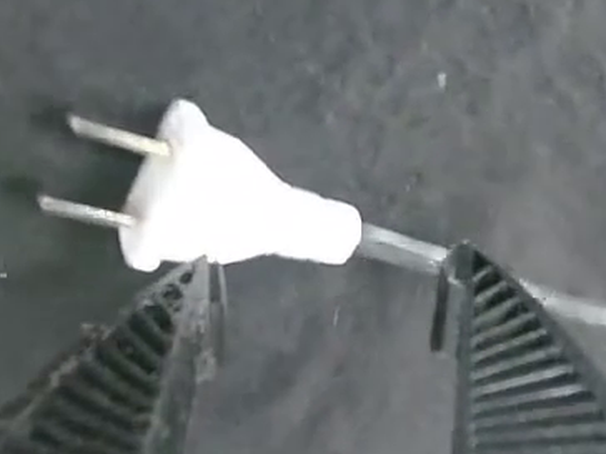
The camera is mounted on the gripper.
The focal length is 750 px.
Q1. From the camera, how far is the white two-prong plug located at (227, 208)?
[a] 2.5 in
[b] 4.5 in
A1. b

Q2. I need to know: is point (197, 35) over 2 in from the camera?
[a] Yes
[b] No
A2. a

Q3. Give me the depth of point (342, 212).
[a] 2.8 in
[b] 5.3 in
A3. b

